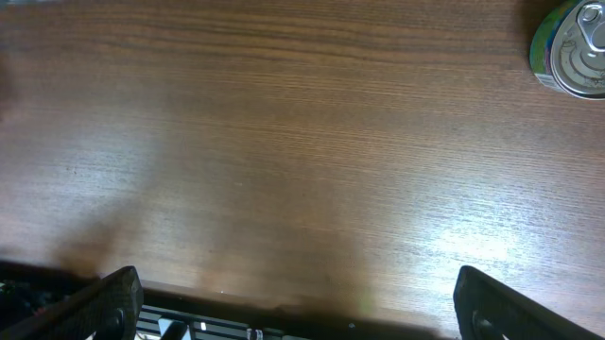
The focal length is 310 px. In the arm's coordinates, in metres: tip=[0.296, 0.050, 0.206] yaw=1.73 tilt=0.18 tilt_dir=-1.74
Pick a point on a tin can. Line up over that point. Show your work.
Tin can: at (568, 45)
Going straight down, the gripper lands at: (339, 124)
Gap right in the image ≈ 0.158 m
Gap up in the image ≈ 0.070 m
Image right, in the arm's axes = (cos(yaw), sin(yaw)) = (cos(1.73), sin(1.73)) = (-0.159, 0.987)
Image up, in the arm's axes = (-sin(yaw), cos(yaw)) = (-0.987, -0.159)
Move = gap right × image right + gap up × image up = 0.158 × (-0.159, 0.987) + 0.070 × (-0.987, -0.159) = (-0.094, 0.145) m
Target = tip + move = (0.296, 0.050) + (-0.094, 0.145) = (0.202, 0.195) m
Length of the move = √((-0.094)² + 0.145²) = 0.173 m
Lined up already (within 0.02 m)? 0.173 ≥ 0.02, so no
